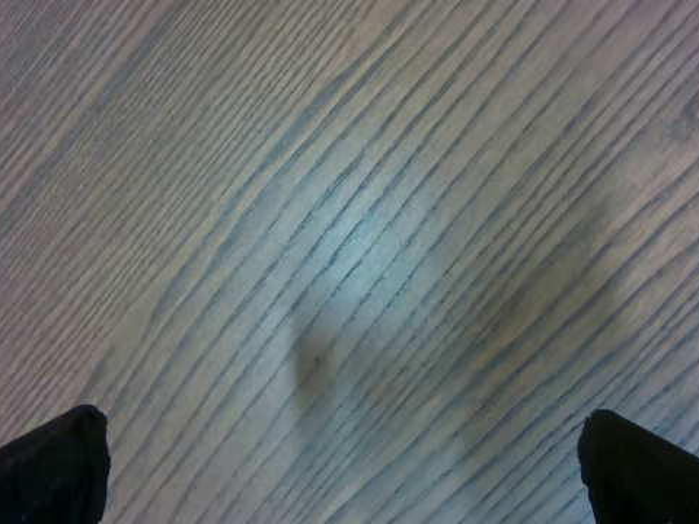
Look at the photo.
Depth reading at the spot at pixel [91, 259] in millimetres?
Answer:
Around 221 millimetres
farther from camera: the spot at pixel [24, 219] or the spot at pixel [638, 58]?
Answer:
The spot at pixel [24, 219]
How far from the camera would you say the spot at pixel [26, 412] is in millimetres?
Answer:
Around 225 millimetres
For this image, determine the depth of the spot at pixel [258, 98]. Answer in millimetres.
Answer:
Around 208 millimetres
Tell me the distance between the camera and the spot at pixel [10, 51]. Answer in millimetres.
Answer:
Around 231 millimetres
